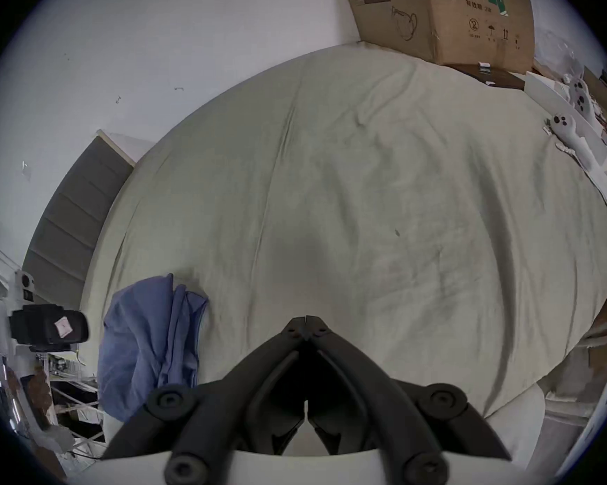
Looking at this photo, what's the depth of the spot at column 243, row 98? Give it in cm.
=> Roughly 51.3 cm from the viewpoint.
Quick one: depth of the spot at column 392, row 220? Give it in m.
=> Around 0.167 m.
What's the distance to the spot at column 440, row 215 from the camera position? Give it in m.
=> 0.151 m or so.
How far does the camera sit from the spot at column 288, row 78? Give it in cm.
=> It's roughly 47.4 cm from the lens.
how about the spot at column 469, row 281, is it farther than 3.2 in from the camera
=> Yes
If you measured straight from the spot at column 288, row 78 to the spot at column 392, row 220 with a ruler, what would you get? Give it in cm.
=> approx 58.9 cm
